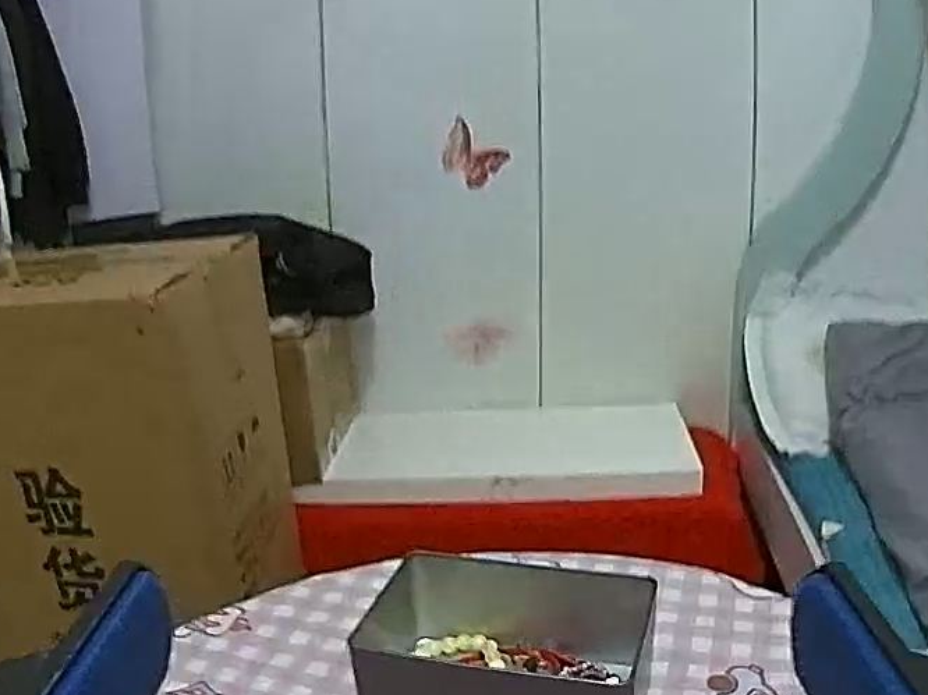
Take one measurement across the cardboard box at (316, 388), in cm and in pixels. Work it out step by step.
Actual size ≈ 25.9 cm
Edge pixels: (314, 322), (320, 478)
Apparent size = √((320 - 314)² + (478 - 322)²) = 156 px
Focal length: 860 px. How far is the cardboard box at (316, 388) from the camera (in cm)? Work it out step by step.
Depth = focal length · actual size / apparent size = 860 · 25.9 / 156 = 142.8 cm
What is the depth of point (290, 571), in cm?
128.0
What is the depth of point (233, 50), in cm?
150.9
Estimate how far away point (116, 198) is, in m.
1.53
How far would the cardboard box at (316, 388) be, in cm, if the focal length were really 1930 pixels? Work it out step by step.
Depth = focal length · actual size / apparent size = 1930 · 25.9 / 156 = 320.4 cm
